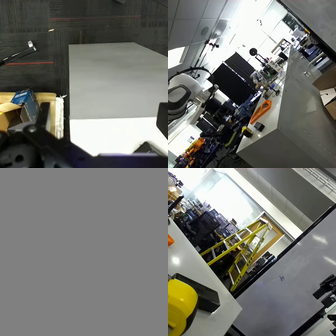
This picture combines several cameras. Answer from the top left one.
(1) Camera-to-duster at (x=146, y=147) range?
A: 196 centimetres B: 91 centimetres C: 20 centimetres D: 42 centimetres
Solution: D
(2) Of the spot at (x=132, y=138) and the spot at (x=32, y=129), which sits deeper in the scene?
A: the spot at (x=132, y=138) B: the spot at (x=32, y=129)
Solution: A
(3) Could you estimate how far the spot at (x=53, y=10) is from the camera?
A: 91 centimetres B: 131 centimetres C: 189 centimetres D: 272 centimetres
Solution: B
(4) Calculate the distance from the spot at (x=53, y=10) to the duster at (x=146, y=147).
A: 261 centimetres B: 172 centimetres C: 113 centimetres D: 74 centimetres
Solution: C
